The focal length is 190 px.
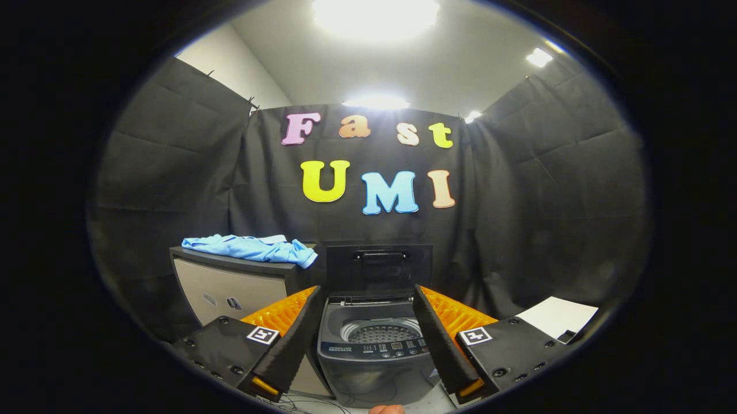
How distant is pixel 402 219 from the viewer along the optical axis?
3.868 ft

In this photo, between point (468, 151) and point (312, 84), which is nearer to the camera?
point (468, 151)

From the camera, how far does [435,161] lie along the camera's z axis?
122.6cm

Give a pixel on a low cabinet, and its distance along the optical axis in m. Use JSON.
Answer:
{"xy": [230, 287], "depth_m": 0.301}

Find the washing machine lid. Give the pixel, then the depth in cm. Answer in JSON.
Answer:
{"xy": [379, 269], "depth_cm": 59.9}

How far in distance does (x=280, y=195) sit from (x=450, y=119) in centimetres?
149.6

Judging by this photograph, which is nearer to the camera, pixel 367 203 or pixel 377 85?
pixel 367 203

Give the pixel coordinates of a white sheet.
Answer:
[555,317]

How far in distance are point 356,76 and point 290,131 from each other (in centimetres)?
144.3

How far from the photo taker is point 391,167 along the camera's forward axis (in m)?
1.202

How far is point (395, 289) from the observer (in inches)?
23.95

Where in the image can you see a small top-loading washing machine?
(377, 359)

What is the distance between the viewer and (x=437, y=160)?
4.023ft

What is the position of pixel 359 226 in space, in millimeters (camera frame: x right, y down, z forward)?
(-90, 79, 1171)

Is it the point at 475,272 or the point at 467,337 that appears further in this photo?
the point at 475,272

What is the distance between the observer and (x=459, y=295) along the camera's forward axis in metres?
1.136

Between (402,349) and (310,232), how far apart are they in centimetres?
94.3

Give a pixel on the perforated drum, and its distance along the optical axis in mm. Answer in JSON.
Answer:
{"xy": [381, 332], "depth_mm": 529}

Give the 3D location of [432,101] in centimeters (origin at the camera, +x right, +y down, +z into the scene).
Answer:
(84.6, -188.4, 214.8)

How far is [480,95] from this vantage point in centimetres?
177.1

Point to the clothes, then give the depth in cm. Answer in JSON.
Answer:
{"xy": [250, 247], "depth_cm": 34.8}

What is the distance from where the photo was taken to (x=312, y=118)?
1.191 m

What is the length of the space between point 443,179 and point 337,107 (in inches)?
40.29
